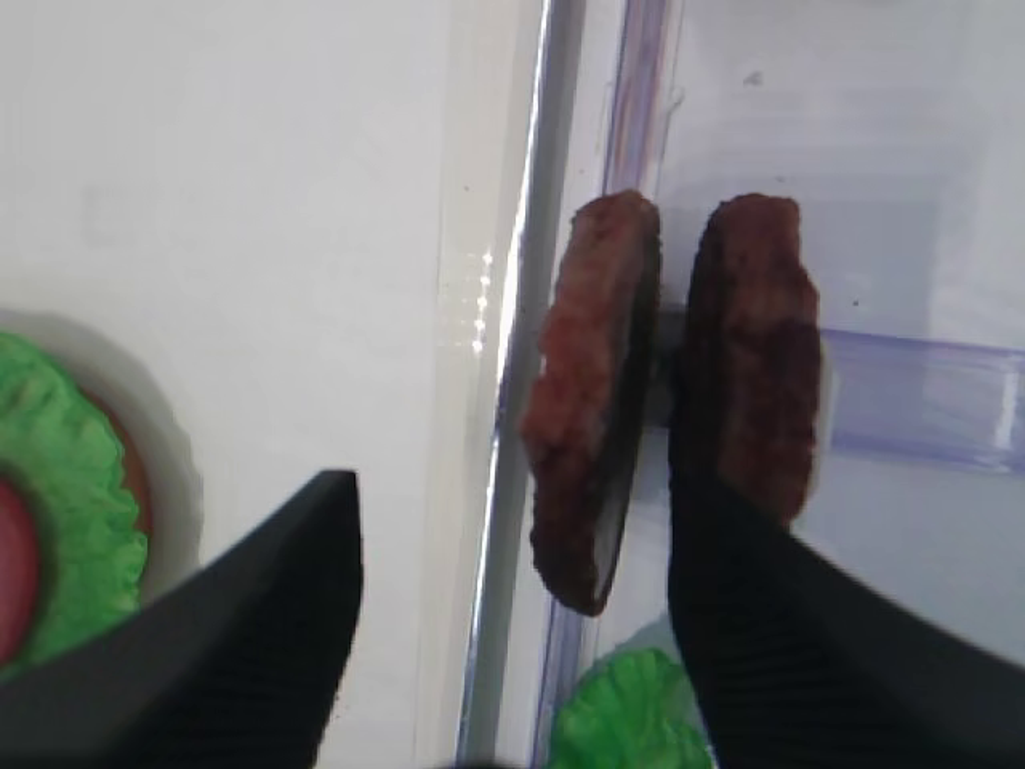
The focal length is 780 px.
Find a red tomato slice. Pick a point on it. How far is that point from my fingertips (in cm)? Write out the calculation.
Where the fingertips would meet: at (514, 520), depth ≈ 12.2 cm
Red tomato slice: at (20, 553), depth ≈ 22.4 cm
Ahead = object depth - fingertip depth = 22.4 - 12.2 = 10.2 cm
Right of the fingertips ≈ -14.1 cm
Down from the fingertips ≈ 3.0 cm
Distance = sqrt(ahead^2 + right^2 + down^2) = sqrt(10.2^2 + (-14.1)^2 + 3.0^2) = 17.7 cm
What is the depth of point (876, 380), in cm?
21.9
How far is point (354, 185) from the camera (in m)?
0.228
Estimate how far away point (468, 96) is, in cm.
22.1
